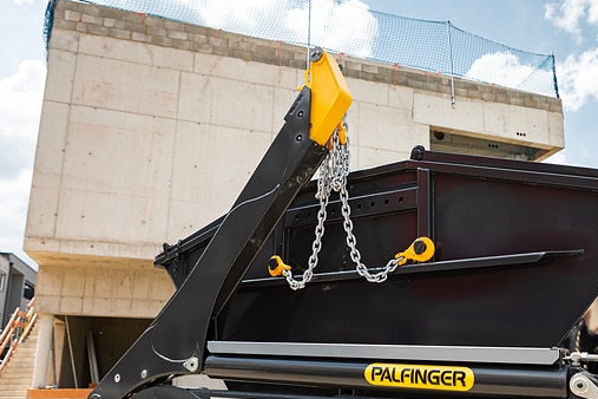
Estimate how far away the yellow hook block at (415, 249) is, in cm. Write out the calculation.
Edge pixels: (399, 264), (432, 239)
True size ≈ 22.2 cm
Size in the image = √((432 - 399)² + (264 - 239)²) = 41 px
Focal length ≈ 560 px
Depth = focal length · true size / size in the image = 560 · 22.2 / 41 = 303.2 cm
